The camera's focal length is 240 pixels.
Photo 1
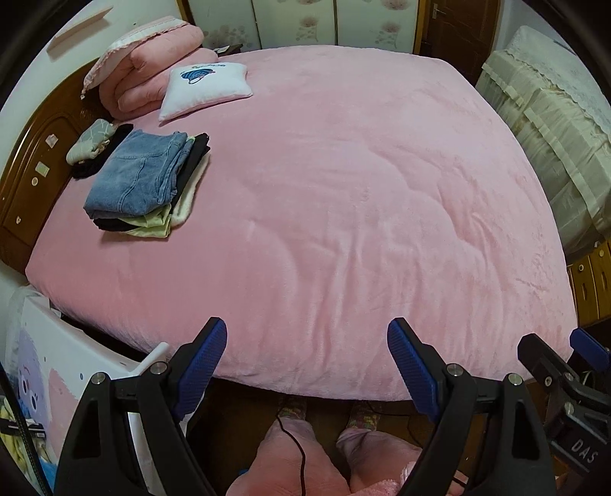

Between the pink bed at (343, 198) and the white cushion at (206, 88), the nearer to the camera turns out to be the pink bed.
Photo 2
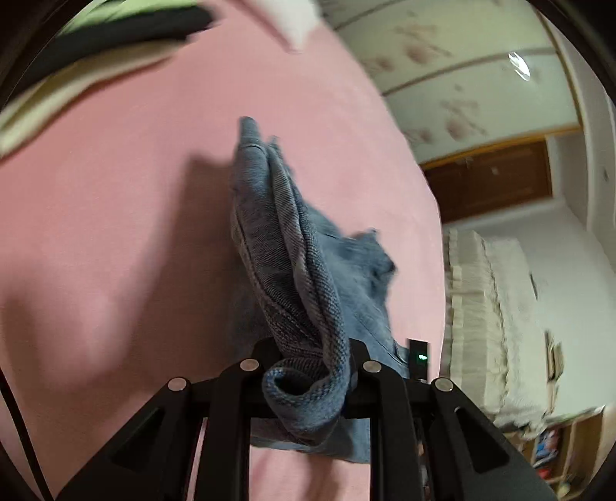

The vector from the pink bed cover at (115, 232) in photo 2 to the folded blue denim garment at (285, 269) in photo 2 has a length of one hundred fourteen millimetres.
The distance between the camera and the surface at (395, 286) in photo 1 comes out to three hundred ninety-three millimetres.
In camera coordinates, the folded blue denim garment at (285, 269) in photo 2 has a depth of ninety-seven millimetres.
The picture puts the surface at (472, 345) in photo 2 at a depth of one thousand ninety millimetres.
